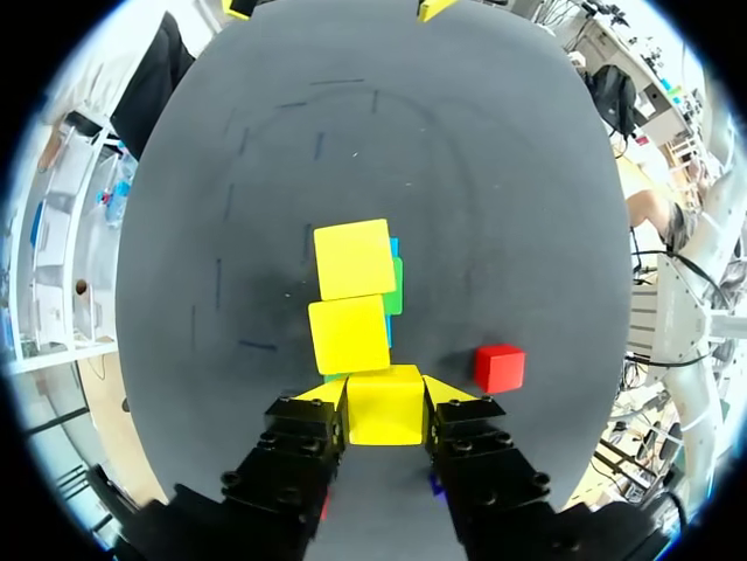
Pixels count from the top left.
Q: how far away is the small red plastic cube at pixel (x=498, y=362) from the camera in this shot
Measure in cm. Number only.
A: 15.8
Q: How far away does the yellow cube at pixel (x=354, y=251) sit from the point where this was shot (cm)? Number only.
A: 9.9
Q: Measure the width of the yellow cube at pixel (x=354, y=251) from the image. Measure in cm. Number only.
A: 3.0
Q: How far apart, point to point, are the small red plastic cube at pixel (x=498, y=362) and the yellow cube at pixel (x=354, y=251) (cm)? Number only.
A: 13.1
